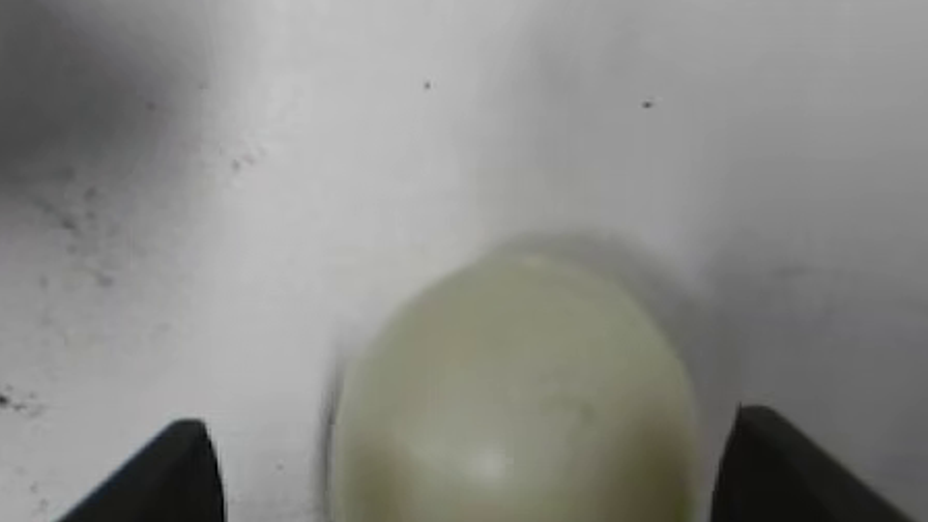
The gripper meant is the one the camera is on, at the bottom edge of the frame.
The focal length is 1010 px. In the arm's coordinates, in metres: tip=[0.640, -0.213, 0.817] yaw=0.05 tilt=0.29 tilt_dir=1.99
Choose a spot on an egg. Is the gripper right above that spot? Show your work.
Egg: at (512, 471)
Where the gripper would land: (471, 500)
Error right in the picture ≈ 0.005 m
Error up in the picture ≈ 0.004 m
Picture right, in the arm's axes = (cos(yaw), sin(yaw)) = (cos(0.05), sin(0.05)) = (0.999, 0.050)
Picture up, in the arm's axes = (-sin(yaw), cos(yaw)) = (-0.050, 0.999)
Move = error right * picture right + error up * picture up = 0.005 * (0.999, 0.050) + 0.004 * (-0.050, 0.999) = (0.005, 0.004) m
Target = tip + move = (0.640, -0.213) + (0.005, 0.004) = (0.645, -0.209) m
Distance to move = sqrt(0.005^2 + 0.004^2) = 0.006 m
Lined up (within 0.02 m)? 0.006 < 0.02, so yes
